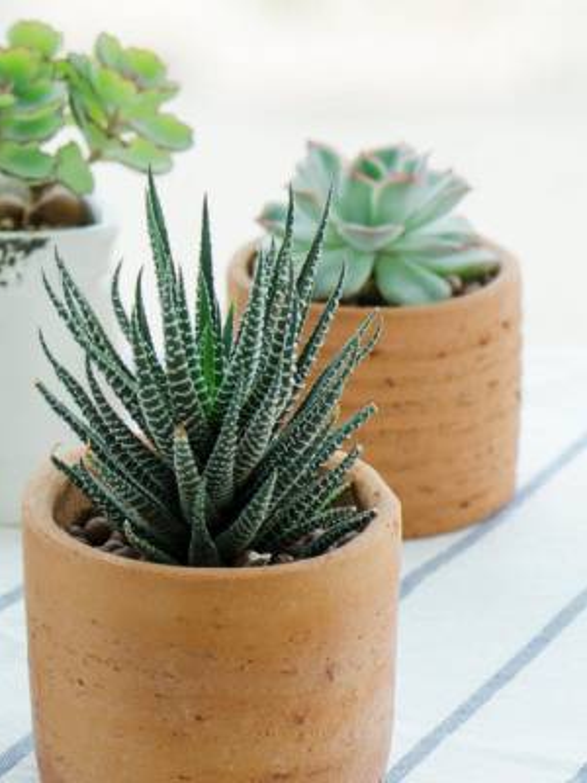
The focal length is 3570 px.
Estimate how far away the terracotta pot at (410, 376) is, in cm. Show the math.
Opposite edges: (498, 248), (498, 510)
Real span ≈ 7.7 cm
Apparent span = 510 − 248 = 262 px
Distance from the camera = focal length × real span / apparent span = 3570 × 7.7 / 262 = 104.9 cm
